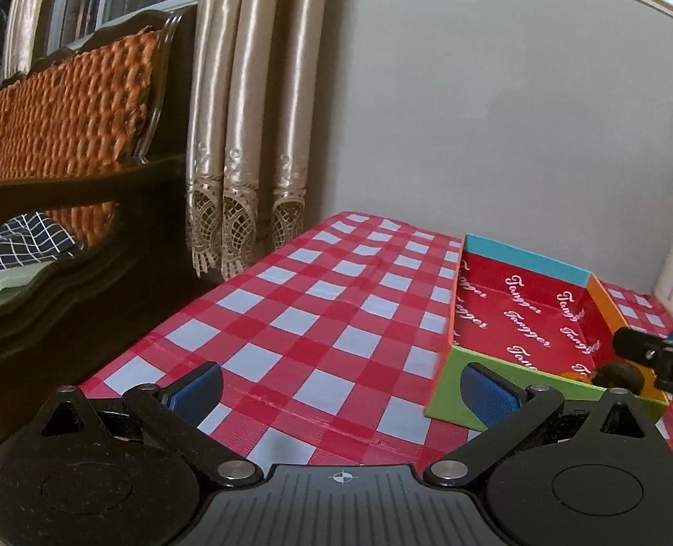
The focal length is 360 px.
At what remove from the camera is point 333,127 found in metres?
0.63

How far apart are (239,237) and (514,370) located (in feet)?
1.64

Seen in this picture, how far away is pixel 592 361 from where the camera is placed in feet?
0.92

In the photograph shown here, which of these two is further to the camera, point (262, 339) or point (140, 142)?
point (140, 142)

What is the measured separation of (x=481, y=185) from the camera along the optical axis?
0.57 metres

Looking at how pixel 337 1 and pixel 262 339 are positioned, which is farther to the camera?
pixel 337 1

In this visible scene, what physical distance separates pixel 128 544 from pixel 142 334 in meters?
0.69

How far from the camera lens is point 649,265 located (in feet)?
1.57

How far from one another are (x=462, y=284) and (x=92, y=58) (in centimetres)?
94.1

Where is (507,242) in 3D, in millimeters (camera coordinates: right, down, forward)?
(297, -54, 583)

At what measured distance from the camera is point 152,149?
59.8 cm

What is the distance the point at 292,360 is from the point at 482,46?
0.56 m

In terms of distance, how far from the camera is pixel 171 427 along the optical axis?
0.07m

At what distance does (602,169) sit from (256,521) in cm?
66.0

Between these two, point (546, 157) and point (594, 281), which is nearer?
point (594, 281)

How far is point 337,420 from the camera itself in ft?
0.68

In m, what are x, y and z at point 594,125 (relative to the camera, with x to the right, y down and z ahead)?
(0.424, -0.247, 0.452)

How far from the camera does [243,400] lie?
21.0cm

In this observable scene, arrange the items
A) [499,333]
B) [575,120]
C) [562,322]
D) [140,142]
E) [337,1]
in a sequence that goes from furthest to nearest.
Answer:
[140,142] → [337,1] → [575,120] → [562,322] → [499,333]

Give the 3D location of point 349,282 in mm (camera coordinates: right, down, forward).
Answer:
(13, 10, 373)

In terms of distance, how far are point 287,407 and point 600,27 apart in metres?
0.70

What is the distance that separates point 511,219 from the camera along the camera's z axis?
0.57 m

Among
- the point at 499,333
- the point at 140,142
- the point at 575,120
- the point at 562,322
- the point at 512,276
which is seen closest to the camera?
the point at 499,333
